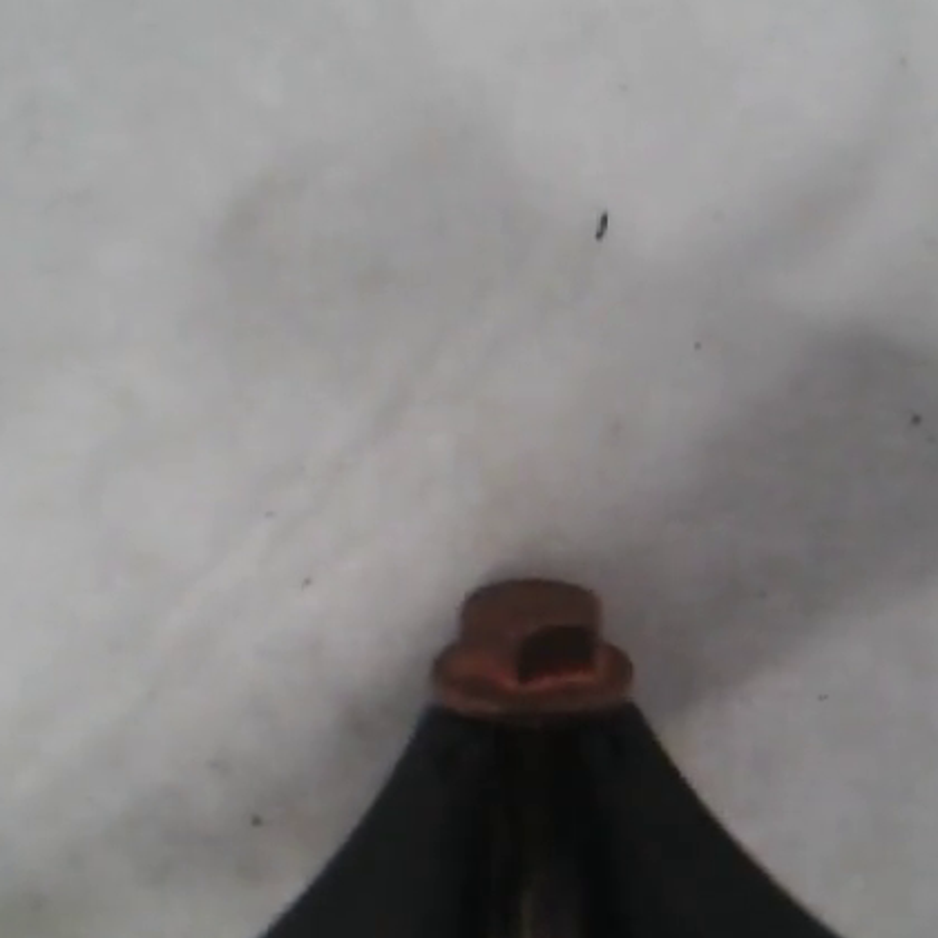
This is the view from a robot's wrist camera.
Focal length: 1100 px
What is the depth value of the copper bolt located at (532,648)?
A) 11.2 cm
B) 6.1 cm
A
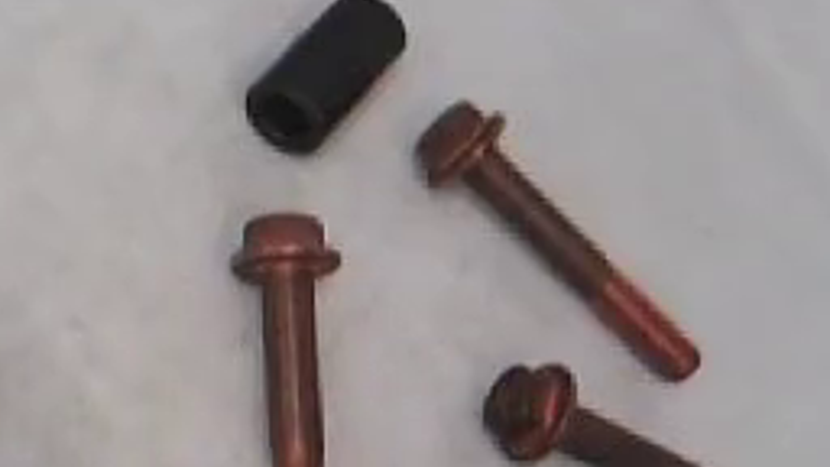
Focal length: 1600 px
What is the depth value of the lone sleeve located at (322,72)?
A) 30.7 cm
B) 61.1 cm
A
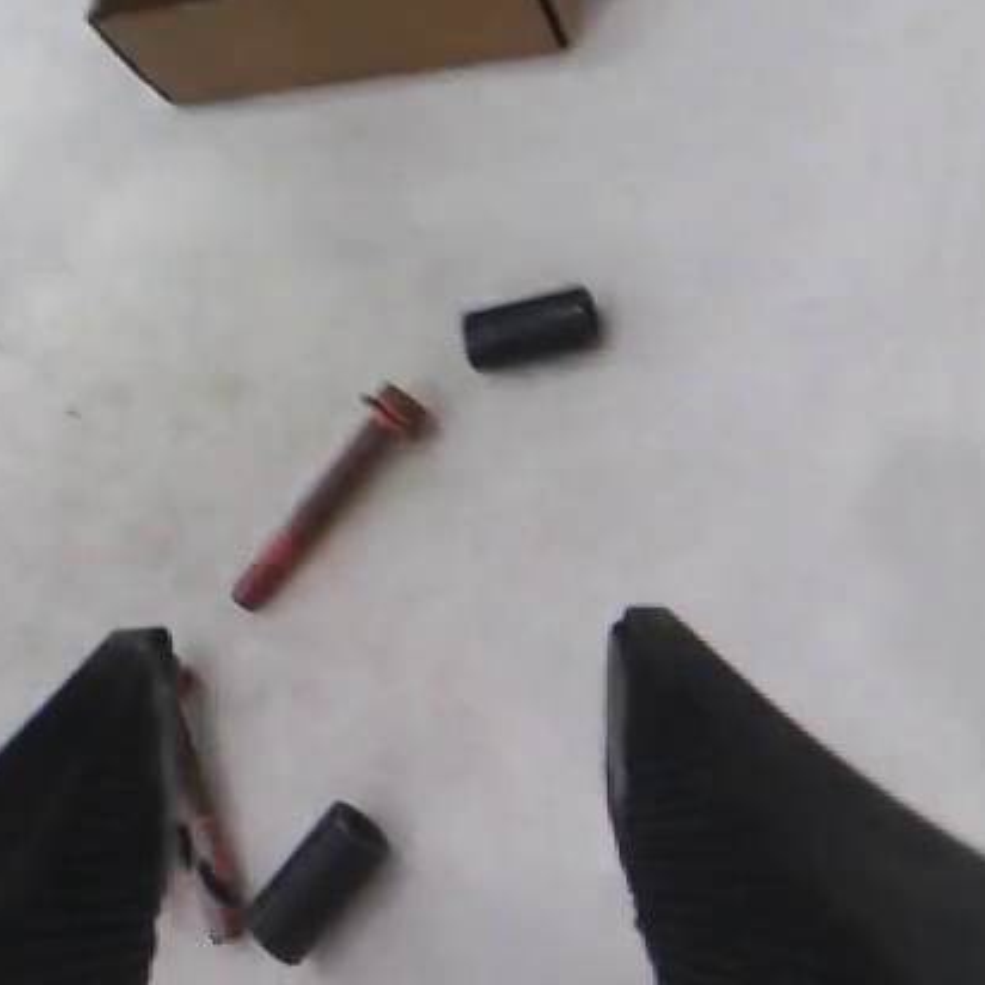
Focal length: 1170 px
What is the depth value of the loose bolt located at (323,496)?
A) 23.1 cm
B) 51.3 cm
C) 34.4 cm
C
